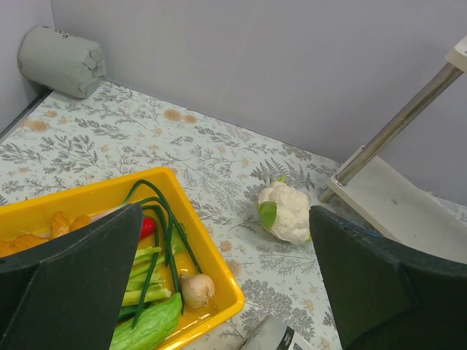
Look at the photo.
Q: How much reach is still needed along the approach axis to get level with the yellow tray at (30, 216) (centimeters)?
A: 11.0
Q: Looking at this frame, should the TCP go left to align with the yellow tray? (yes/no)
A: Yes
